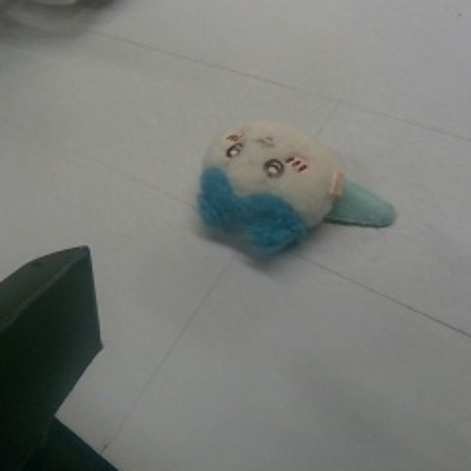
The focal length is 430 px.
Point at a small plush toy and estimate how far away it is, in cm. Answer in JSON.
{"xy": [277, 189], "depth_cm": 17.3}
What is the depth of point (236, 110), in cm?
24.3
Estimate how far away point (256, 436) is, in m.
0.157
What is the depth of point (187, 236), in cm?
20.6
